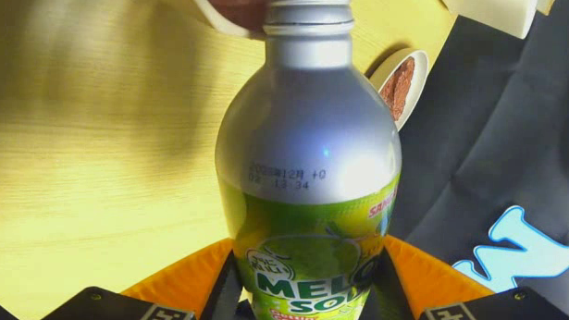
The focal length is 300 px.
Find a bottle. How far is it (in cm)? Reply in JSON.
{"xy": [306, 152], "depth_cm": 8.0}
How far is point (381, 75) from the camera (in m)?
0.41
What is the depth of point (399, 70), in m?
0.46
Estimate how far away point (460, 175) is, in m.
0.63
